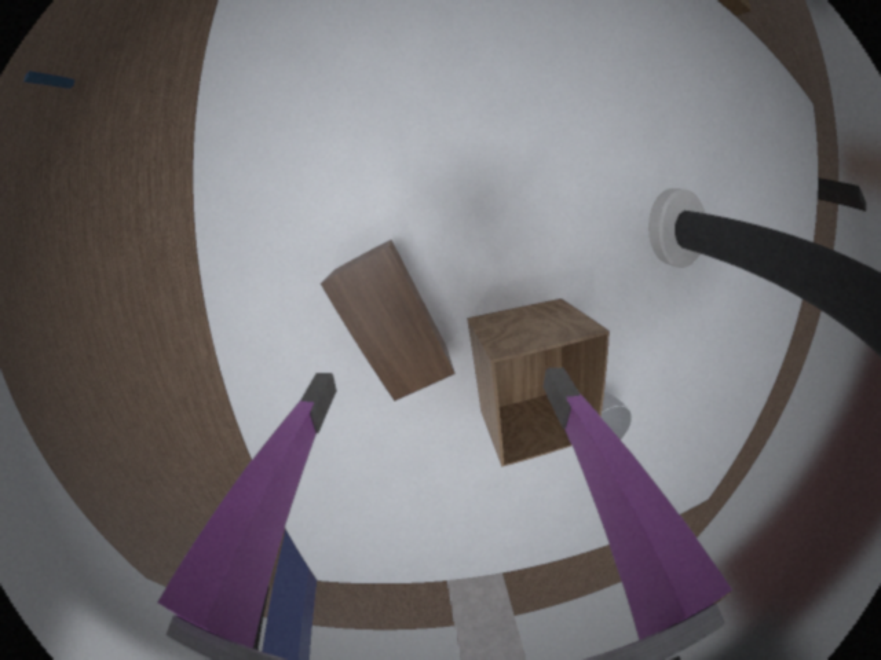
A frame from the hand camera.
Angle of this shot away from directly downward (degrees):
23
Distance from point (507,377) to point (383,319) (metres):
0.155
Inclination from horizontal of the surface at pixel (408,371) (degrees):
0
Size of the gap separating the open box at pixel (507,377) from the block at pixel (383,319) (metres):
0.023
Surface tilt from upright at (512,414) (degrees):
0
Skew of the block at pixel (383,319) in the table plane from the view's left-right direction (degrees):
65
